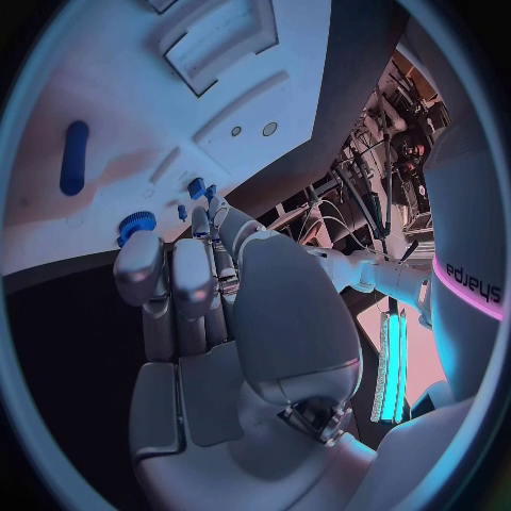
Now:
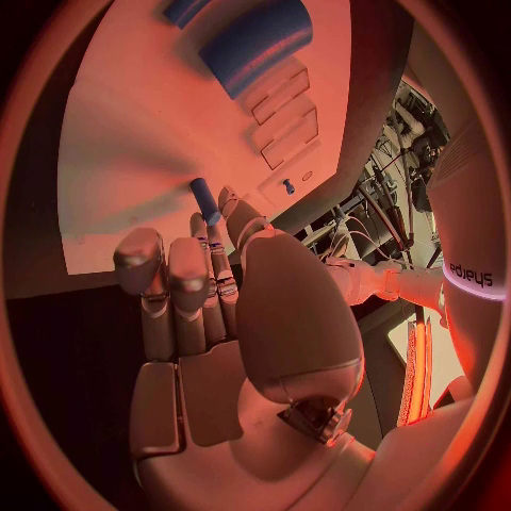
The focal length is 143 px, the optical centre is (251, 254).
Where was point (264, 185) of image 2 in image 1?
[204, 136]
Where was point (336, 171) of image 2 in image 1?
[311, 139]
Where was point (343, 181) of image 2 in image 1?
[319, 156]
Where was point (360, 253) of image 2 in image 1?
[331, 238]
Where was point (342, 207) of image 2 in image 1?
[316, 189]
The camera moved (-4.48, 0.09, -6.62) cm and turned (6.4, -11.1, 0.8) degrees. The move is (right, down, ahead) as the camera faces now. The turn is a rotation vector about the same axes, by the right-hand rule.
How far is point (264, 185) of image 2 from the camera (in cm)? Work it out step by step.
Match in image 1: (204, 136)
Lens distortion: too large to triangulate
Estimated depth ≈ 21.1 cm
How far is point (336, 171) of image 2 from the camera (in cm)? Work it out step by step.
Match in image 1: (311, 139)
Lens distortion: too large to triangulate
Estimated depth ≈ 29.8 cm
